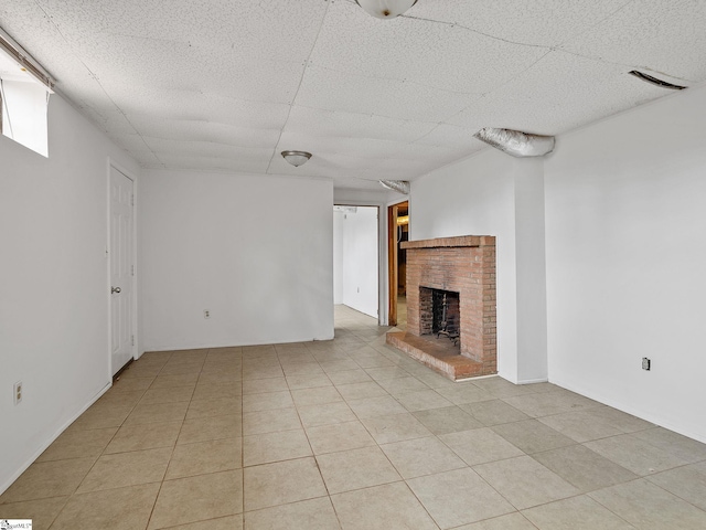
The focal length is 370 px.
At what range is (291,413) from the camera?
2834 millimetres

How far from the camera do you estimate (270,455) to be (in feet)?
7.33

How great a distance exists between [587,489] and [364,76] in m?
2.63

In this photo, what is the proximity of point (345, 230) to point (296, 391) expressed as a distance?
5.78m

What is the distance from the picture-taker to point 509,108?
2.83m

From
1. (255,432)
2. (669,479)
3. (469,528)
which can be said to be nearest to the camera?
(469,528)

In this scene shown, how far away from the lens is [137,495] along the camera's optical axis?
1855 mm

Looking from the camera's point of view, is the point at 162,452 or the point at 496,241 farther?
the point at 496,241

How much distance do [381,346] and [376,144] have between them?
8.58 feet

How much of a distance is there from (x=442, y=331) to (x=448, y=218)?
4.86 ft

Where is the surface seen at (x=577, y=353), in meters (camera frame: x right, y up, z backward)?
(1.99, -0.79, -3.26)

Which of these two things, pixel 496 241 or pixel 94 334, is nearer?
pixel 94 334

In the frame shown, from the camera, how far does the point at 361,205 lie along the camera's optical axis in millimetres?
6281

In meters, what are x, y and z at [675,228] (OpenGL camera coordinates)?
(2.20, 0.25, -2.50)

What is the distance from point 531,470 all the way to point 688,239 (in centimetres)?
185

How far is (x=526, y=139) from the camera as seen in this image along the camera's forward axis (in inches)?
130

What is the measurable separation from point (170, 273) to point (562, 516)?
462 cm

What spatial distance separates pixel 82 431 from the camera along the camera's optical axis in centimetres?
254

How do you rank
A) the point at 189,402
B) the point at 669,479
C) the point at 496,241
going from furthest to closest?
the point at 496,241
the point at 189,402
the point at 669,479

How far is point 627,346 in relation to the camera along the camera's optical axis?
9.30 feet

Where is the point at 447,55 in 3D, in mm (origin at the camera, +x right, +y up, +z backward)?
(532, 1179, -2072)

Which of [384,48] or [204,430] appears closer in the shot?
[384,48]

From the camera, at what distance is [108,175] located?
343cm
